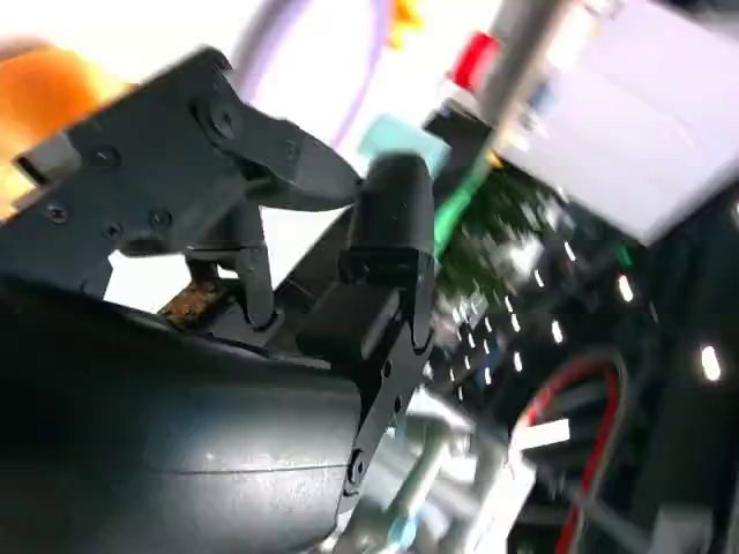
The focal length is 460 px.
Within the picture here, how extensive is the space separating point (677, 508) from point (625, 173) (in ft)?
7.900

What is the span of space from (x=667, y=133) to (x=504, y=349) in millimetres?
3756

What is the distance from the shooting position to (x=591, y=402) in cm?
475.6

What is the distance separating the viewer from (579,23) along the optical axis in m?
1.887

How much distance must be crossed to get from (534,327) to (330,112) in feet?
17.489

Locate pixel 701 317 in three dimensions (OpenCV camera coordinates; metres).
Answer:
(2.725, 0.304, 3.682)

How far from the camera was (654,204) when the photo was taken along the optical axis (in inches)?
94.47

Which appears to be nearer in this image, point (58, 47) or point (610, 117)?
point (58, 47)

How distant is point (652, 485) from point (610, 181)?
2.369 meters

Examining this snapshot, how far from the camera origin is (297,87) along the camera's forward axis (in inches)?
13.64

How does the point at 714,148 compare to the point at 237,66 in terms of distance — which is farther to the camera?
the point at 714,148

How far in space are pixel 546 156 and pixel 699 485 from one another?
8.312ft

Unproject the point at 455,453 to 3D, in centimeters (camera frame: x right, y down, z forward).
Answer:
(33.7, 68.0, 178.1)

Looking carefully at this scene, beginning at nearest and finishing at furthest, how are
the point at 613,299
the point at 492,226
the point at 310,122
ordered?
1. the point at 310,122
2. the point at 492,226
3. the point at 613,299

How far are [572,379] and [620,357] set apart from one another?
2.305 feet

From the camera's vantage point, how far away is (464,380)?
18.848ft

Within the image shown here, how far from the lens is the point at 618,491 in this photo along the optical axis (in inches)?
149.30

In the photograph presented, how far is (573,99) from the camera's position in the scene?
2174 millimetres

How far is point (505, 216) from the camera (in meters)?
3.736

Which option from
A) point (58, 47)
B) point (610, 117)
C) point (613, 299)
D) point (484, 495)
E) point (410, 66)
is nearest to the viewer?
point (58, 47)

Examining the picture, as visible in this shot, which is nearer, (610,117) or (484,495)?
(484,495)

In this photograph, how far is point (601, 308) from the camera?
5.036 metres

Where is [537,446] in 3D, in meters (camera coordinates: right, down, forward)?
(1.879, 1.858, 5.054)
